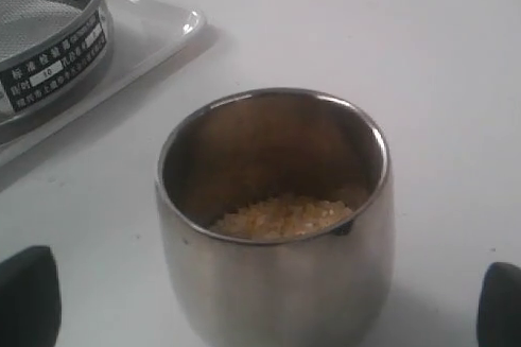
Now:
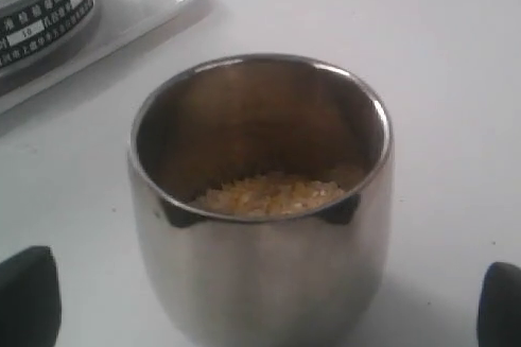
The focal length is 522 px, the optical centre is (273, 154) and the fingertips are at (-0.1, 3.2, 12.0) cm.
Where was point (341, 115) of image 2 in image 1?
[343, 140]
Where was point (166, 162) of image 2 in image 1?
[188, 192]
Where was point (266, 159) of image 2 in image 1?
[277, 182]
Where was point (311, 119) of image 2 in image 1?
[317, 145]
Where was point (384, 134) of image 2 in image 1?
[383, 159]
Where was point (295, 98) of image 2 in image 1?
[301, 126]
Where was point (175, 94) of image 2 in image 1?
[194, 129]
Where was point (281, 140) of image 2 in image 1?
[291, 165]
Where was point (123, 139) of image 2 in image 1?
[149, 173]
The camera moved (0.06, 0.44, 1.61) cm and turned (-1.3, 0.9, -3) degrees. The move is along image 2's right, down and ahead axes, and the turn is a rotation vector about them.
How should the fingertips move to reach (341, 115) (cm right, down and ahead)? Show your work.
In image 1: (343, 140)
Lens distortion: small
With the camera's turn undone = (343, 140) rotated by (1.3, -0.9, 3) degrees = (336, 132)
Disparity in y = 132 - 115 = 17 px
Pixels from centre = 132 - 154 = -22 px
Depth = (focal length * move down - pixels from centre * move ahead) / disparity = (522 * 0.44 - (-22) * 1.61) / 17 = (229.68 - (-35.42)) / 17 = 265.1 / 17 = 15.6 cm
Right of the camera = (x - centre x) * depth / focal length = (341 - 273) * 15.6 / 522 = 2.0 cm
Down from the camera = (y - centre y) * depth / focal length = (115 - 154) * 15.6 / 522 = -1.2 cm
Offset = (right, down, depth) - fingertips = (2.0, -1.2, 15.6) - (-0.1, 3.2, 12.0) = (2.1, -4.4, 3.6) cm
Between the fingers? no
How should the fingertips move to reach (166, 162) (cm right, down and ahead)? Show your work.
In image 1: (188, 192)
Lens distortion: small
With the camera's turn undone = (188, 192) rotated by (1.3, -0.9, 3) degrees = (178, 175)
Disparity in y = 175 - 162 = 13 px
Pixels from centre = 175 - 154 = 21 px
Depth = (focal length * move down - pixels from centre * move ahead) / disparity = (522 * 0.44 - 21 * 1.61) / 13 = (229.68 - 33.81) / 13 = 195.87 / 13 = 15.1 cm
Right of the camera = (x - centre x) * depth / focal length = (166 - 273) * 15.1 / 522 = -3.1 cm
Down from the camera = (y - centre y) * depth / focal length = (162 - 154) * 15.1 / 522 = 0.2 cm
Offset = (right, down, depth) - fingertips = (-3.1, 0.2, 15.1) - (-0.1, 3.2, 12.0) = (-3.0, -3.0, 3.1) cm
Between the fingers? no
